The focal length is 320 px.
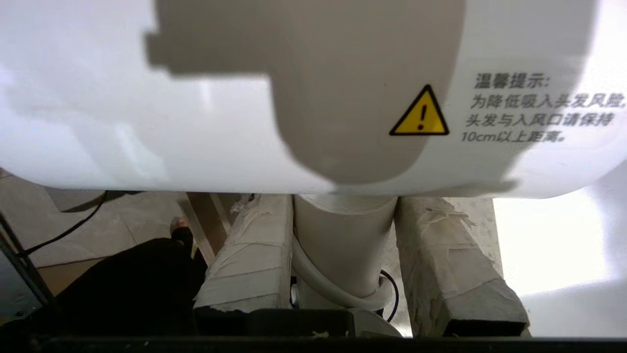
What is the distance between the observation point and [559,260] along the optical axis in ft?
0.973

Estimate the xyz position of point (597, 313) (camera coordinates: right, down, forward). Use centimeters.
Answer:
(25.3, 12.2, 27.5)

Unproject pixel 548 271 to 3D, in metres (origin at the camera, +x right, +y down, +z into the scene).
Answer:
(0.230, 0.092, 0.302)

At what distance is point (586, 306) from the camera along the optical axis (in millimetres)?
282

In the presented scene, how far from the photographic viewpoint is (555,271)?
30.0 cm

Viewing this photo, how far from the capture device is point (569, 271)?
29.6cm

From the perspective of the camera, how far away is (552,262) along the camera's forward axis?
0.299 m

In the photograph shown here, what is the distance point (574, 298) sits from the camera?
0.954ft

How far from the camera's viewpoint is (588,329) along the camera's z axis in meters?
0.268

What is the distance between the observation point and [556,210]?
11.23 inches

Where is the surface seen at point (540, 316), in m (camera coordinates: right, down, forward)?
(0.216, 0.133, 0.293)

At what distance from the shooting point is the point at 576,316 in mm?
281
